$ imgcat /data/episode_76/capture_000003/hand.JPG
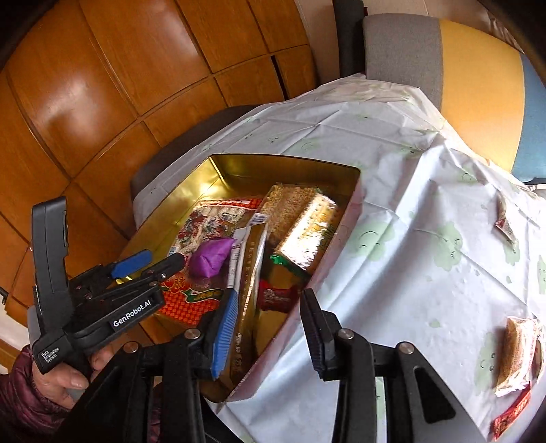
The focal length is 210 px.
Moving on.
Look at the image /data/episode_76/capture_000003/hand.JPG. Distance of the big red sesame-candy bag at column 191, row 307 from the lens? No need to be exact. 233 mm
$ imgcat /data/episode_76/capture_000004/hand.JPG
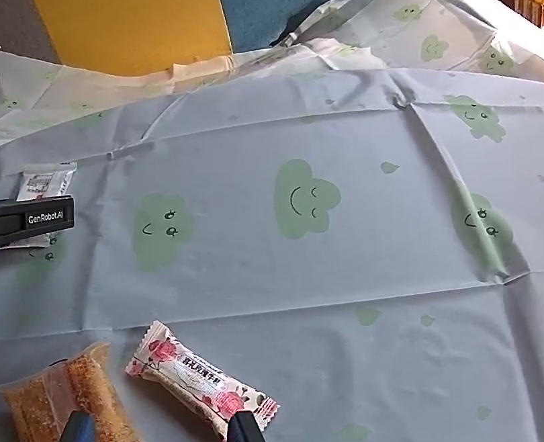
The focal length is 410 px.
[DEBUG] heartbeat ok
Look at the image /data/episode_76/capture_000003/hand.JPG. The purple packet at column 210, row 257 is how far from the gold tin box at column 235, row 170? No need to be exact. 199 mm
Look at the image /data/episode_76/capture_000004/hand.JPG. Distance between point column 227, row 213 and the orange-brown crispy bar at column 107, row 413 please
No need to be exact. 150 mm
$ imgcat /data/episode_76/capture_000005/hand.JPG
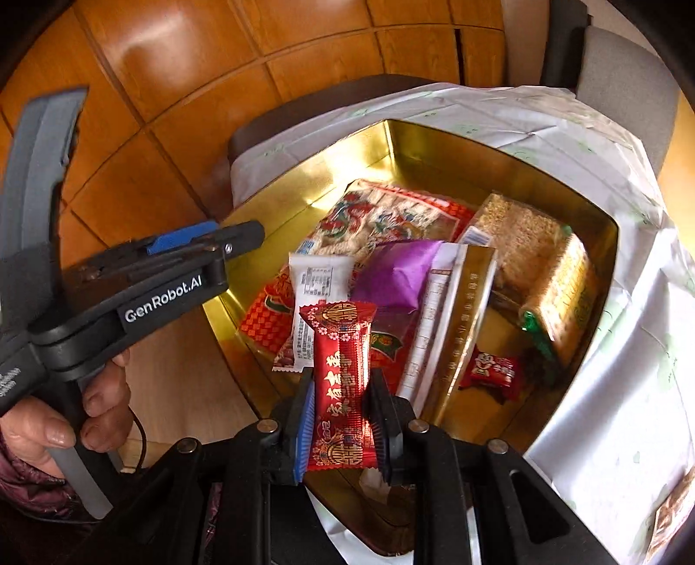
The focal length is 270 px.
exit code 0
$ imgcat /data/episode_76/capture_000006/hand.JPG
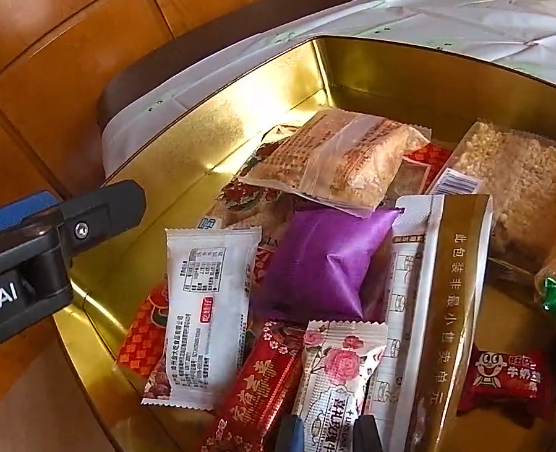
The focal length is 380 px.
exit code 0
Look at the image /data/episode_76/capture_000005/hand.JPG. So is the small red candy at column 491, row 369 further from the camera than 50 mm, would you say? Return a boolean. true
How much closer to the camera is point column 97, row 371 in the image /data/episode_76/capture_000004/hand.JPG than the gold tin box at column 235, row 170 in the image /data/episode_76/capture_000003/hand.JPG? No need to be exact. 177 mm
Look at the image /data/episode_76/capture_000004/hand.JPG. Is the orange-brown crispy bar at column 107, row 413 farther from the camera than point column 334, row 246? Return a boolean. false
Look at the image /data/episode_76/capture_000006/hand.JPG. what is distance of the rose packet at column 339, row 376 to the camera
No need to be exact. 124 mm
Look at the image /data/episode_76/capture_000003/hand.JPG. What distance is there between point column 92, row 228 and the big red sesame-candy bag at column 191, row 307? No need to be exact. 844 mm
